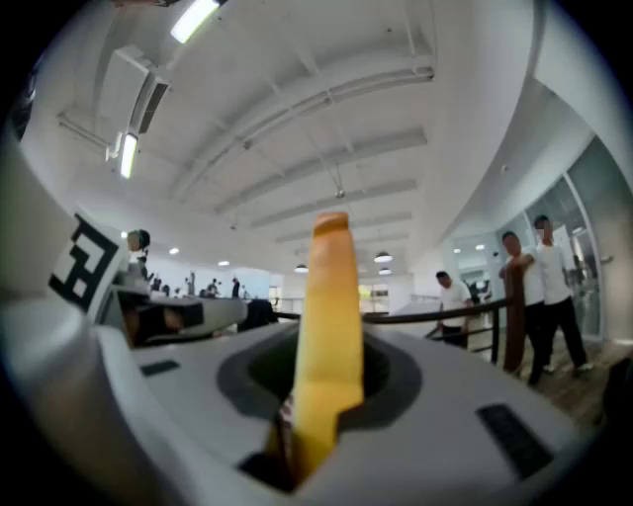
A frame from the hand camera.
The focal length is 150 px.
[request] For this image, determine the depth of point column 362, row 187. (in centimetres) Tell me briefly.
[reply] The depth of point column 362, row 187 is 323.8 centimetres.
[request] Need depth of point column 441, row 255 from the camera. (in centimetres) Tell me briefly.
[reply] Seen from the camera, point column 441, row 255 lies at a depth of 286.9 centimetres.
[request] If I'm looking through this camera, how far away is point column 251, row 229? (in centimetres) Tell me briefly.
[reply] The camera sees point column 251, row 229 at a depth of 486.9 centimetres.
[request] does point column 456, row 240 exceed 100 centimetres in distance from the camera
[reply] yep
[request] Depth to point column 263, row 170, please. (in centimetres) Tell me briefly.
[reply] From the lens, point column 263, row 170 is about 270.2 centimetres away.
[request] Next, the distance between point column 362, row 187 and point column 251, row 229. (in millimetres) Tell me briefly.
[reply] The estimated distance from point column 251, row 229 to point column 362, row 187 is 3803 millimetres.
